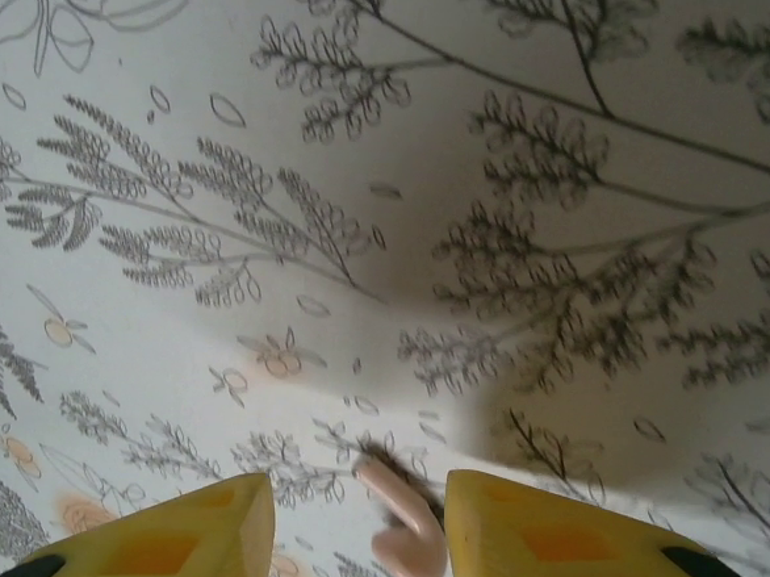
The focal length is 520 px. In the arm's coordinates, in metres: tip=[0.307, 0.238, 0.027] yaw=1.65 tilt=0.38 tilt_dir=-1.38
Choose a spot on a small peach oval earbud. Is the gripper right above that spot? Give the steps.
Small peach oval earbud: at (409, 550)
Spot straight below the gripper: (386, 438)
Gap right in the picture ≈ 0.008 m
Gap up in the picture ≈ -0.024 m
Picture right, in the arm's axes = (cos(yaw), sin(yaw)) = (cos(1.65), sin(1.65)) = (-0.079, 0.997)
Picture up, in the arm's axes = (-sin(yaw), cos(yaw)) = (-0.997, -0.079)
Move = gap right × picture right + gap up × picture up = 0.008 × (-0.079, 0.997) + (-0.024) × (-0.997, -0.079) = (0.023, 0.010) m
New position = tip + move = (0.307, 0.238) + (0.023, 0.010) = (0.330, 0.248) m
Distance to move = √(0.023² + 0.010²) = 0.025 m
Lined up (within 0.02 m)? 0.025 ≥ 0.02, so no
